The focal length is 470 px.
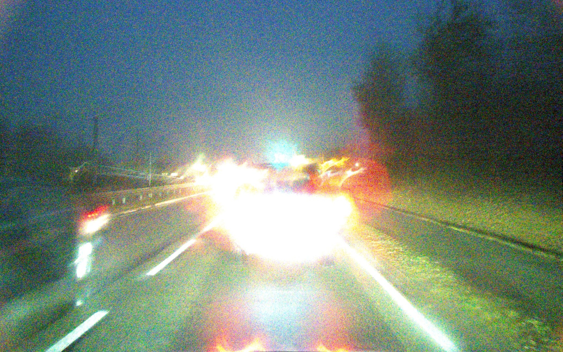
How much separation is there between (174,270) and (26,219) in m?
2.42

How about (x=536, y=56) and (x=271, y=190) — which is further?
(x=536, y=56)

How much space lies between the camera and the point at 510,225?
13824 mm

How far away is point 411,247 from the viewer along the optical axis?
9.49 m

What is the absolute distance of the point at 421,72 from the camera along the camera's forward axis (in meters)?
23.8

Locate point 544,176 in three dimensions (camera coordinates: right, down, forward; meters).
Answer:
(8.41, 0.11, 15.44)

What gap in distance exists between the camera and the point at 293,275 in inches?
283

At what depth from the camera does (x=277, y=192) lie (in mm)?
7311

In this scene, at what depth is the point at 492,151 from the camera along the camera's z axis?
65.3 feet

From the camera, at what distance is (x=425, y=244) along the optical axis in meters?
10.1

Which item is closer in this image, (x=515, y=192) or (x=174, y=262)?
(x=174, y=262)

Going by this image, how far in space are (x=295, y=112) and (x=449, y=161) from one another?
1764 cm

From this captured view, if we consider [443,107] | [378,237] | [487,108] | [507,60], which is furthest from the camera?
[443,107]

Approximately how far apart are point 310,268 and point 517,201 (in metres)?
11.0

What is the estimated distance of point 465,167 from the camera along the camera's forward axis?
22484 millimetres

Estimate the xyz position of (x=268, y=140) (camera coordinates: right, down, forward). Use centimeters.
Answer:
(-28, -49, 727)

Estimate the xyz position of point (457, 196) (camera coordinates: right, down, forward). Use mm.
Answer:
(7538, 963, 20848)

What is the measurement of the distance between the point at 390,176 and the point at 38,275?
33047 mm

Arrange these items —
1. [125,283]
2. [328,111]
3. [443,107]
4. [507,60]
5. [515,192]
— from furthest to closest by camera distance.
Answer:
[443,107] → [507,60] → [515,192] → [328,111] → [125,283]

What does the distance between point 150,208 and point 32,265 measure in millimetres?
16975

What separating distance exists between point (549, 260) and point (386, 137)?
89.5 ft

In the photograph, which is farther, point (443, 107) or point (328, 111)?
point (443, 107)

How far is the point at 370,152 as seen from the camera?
47241mm
